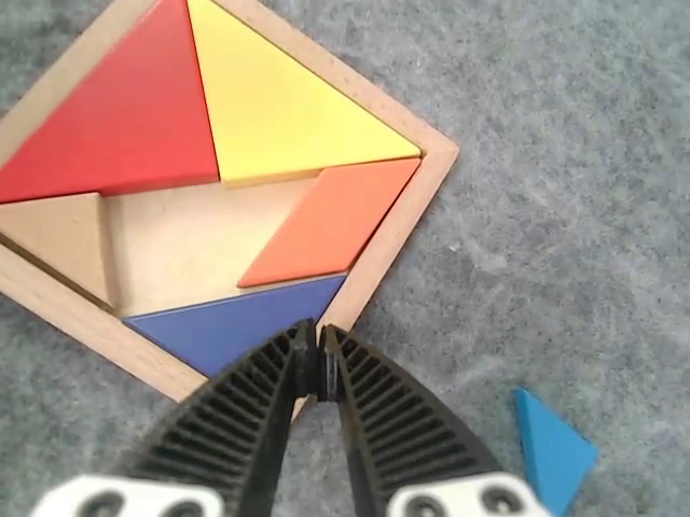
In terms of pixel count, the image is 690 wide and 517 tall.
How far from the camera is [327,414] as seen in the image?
0.16 m

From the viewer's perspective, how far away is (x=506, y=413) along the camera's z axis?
0.17 meters

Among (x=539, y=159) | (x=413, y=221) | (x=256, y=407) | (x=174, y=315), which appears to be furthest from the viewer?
(x=539, y=159)

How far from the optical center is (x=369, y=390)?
4.12 inches

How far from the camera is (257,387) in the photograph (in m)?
0.10

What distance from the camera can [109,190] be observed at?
0.484 feet

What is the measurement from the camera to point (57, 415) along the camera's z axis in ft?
0.47

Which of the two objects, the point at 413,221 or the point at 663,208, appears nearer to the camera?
the point at 413,221

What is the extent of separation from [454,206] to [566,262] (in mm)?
49

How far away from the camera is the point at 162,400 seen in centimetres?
14.9

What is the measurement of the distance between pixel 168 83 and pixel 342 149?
0.06 meters

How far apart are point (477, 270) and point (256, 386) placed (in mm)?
101

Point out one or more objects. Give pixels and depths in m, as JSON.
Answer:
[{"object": "violet-blue triangle", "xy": [232, 324], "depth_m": 0.149}, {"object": "yellow triangle", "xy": [281, 108], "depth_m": 0.162}, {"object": "plain wood triangle", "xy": [65, 238], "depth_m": 0.141}, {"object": "orange parallelogram", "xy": [329, 221], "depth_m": 0.160}, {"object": "tray", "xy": [441, 158], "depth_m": 0.173}, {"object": "red triangle", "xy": [120, 120], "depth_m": 0.150}]

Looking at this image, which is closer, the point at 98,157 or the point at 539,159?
the point at 98,157

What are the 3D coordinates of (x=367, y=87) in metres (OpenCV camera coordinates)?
(0.004, -0.060, 0.171)

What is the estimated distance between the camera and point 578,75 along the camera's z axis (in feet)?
0.67

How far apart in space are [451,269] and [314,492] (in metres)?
0.09

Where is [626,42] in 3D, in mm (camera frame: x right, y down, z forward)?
(119, -95, 214)
